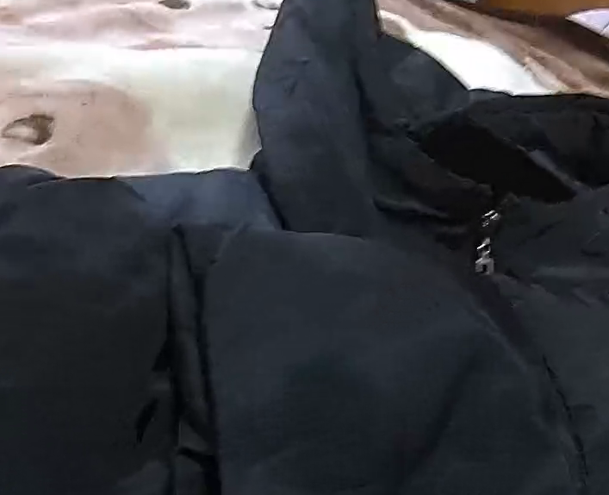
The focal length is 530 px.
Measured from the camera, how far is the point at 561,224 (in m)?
0.268

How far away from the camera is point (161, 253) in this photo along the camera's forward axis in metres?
0.139

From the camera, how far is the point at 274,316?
0.130m

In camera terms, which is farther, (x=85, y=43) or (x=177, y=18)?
(x=177, y=18)

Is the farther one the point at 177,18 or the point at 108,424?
the point at 177,18

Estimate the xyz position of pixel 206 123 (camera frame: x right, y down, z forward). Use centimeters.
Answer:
(-6.2, -8.4, 34.3)

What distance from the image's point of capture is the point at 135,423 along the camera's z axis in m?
0.113

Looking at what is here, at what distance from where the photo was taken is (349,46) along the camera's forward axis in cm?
28.7

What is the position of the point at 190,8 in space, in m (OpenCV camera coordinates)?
(-0.109, -0.264, 0.524)

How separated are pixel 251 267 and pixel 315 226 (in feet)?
0.317

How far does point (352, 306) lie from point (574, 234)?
199 mm

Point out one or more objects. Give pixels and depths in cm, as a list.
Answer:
- black padded hooded jacket [400, 372]: 12.3 cm
- hood [546, 172]: 25.9 cm

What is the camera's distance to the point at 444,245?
0.841ft

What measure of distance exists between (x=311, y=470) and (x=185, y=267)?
6.2 cm

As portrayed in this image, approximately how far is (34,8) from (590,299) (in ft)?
1.773

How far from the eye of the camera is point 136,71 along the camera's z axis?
0.371m

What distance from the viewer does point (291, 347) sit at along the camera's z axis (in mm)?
124

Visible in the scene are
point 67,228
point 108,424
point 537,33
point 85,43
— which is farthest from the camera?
point 537,33
